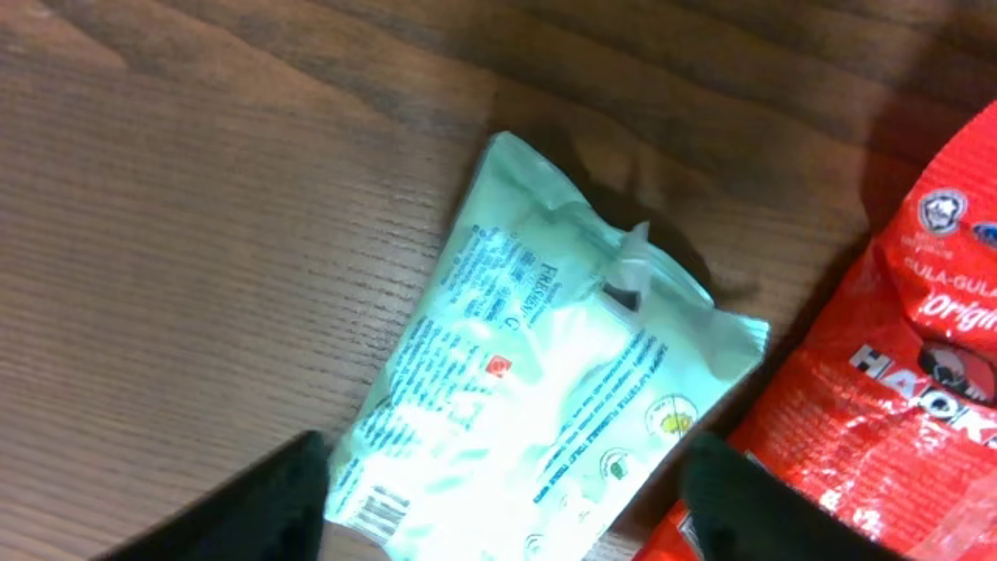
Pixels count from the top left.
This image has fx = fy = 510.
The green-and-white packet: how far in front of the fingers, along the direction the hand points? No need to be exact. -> About 3 cm.
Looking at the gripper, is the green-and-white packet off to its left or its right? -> Right.
